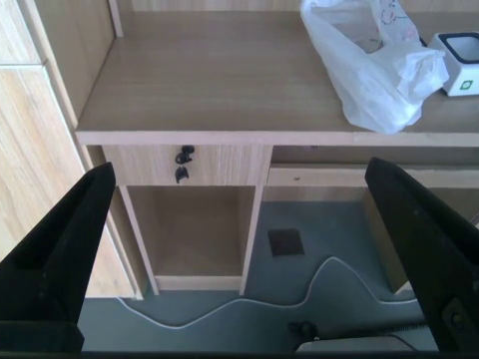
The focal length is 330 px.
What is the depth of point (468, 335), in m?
0.077
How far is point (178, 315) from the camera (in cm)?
96.6
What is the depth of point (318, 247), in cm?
110.3
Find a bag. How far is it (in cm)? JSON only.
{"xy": [386, 73], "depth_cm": 44.2}
